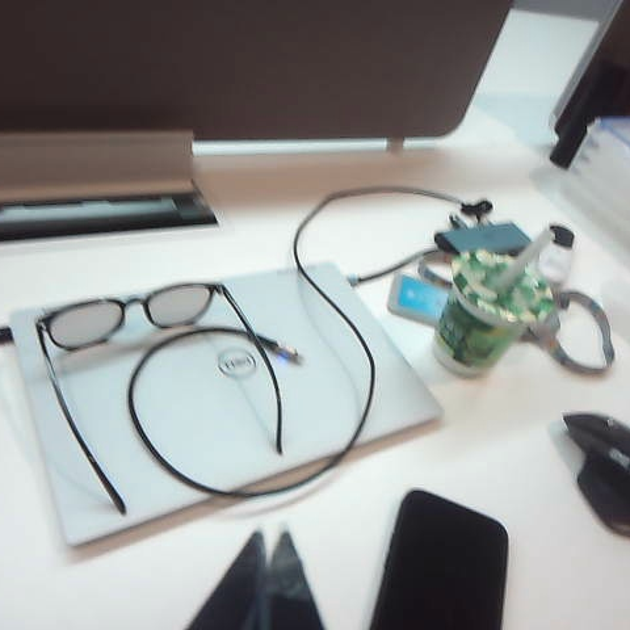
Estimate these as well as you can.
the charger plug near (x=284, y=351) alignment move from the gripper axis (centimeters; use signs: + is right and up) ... [-3.4, -19.3]
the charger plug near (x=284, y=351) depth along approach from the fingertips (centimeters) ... 36.5
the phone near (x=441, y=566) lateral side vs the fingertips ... right
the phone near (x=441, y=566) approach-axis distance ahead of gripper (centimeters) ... 20.8
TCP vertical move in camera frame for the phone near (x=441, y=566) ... down
